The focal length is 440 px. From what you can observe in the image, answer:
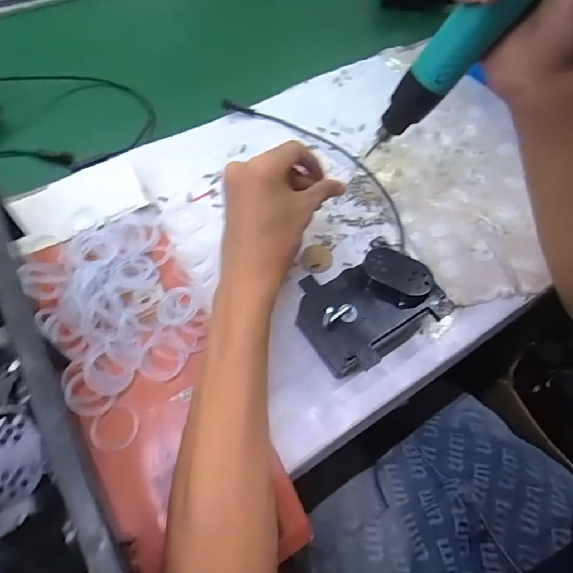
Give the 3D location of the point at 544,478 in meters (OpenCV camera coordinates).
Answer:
(0.282, 0.210, 0.483)

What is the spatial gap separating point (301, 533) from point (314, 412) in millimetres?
83

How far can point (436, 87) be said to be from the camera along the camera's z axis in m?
0.294

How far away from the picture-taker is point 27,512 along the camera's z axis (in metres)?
0.246

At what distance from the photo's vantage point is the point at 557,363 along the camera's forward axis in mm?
885

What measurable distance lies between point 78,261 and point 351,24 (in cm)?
73.1

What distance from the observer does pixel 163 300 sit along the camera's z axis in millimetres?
360

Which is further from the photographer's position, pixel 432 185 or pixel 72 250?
pixel 432 185

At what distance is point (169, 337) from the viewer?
0.343 metres

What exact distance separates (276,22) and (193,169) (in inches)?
18.79

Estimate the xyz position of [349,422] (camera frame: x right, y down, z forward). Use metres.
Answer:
(0.048, 0.104, 0.339)

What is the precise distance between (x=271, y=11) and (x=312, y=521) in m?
0.772

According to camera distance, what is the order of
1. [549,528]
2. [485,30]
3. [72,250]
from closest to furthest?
[485,30], [72,250], [549,528]

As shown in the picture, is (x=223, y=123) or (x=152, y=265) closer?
(x=152, y=265)

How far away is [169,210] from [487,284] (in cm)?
30.1

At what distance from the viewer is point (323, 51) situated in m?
0.854

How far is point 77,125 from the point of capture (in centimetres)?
50.4

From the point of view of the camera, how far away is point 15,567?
0.240 meters

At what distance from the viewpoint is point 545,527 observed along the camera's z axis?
452mm

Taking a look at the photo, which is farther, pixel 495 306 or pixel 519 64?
pixel 495 306

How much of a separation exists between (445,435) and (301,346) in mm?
250

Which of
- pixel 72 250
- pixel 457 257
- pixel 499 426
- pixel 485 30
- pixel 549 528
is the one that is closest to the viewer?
pixel 485 30

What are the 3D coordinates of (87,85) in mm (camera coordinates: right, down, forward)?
(-227, -229, 502)
